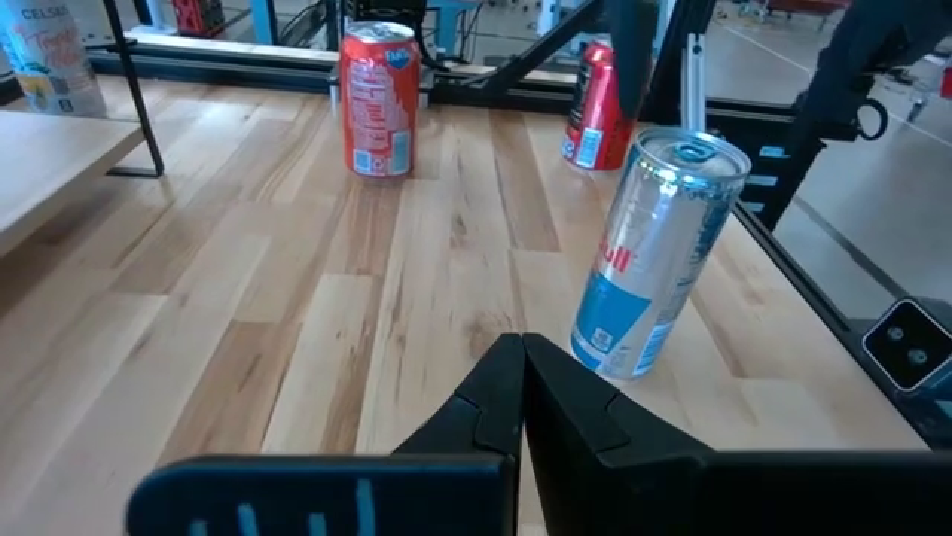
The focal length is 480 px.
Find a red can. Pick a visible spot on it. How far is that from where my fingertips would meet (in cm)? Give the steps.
Where the fingertips would meet: at (523, 356), depth ≈ 11.0 cm
Red can: at (378, 51), depth ≈ 36.9 cm
Forward = object depth − fingertip depth = 36.9 − 11.0 = 25.9 cm
Right of the fingertips ≈ -8.8 cm
Down from the fingertips ≈ -18.9 cm
Straight-line distance = √(forward² + right² + down²) = √(25.9² + (-8.8)² + (-18.9)²) = 33.2 cm
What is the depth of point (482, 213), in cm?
41.6
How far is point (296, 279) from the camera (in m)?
0.326
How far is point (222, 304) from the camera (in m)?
0.301
